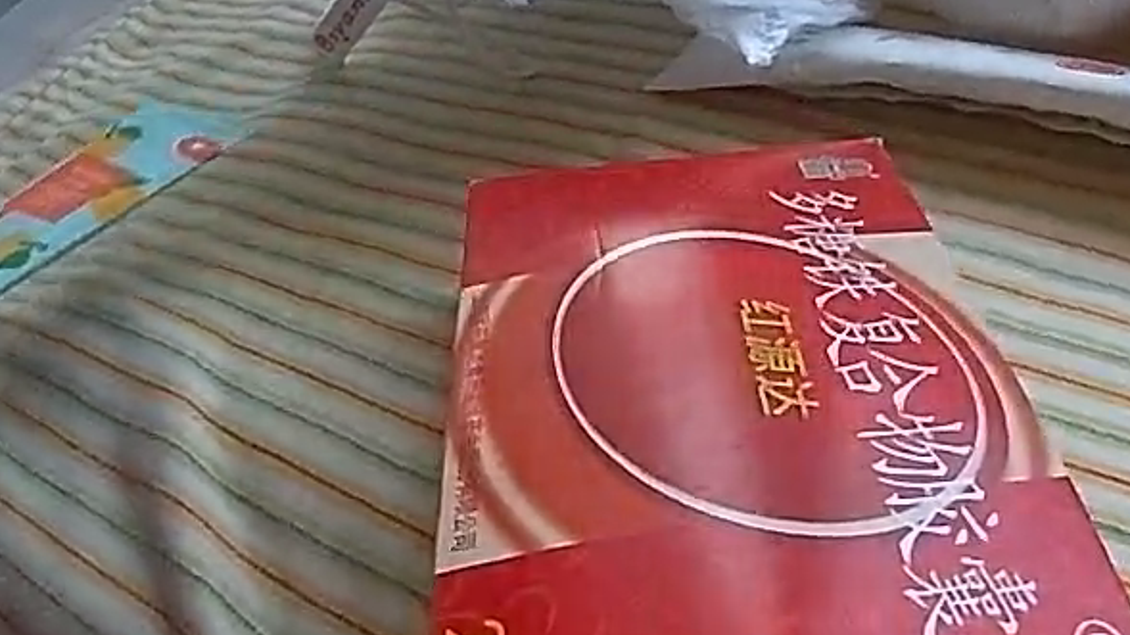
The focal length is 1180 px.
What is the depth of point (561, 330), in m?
0.160
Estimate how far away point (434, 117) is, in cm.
27.9
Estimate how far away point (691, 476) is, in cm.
13.3
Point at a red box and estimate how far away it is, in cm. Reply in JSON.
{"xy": [743, 465], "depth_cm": 13.4}
